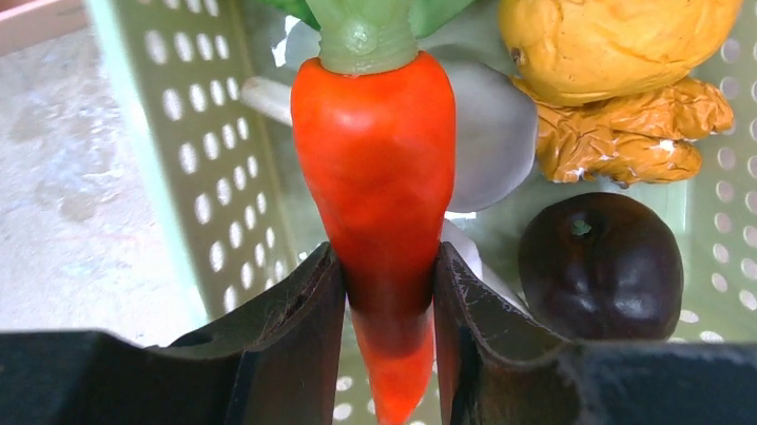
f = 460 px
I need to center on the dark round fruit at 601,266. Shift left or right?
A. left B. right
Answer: B
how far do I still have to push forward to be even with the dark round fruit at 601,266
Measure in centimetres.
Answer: 0.7 cm
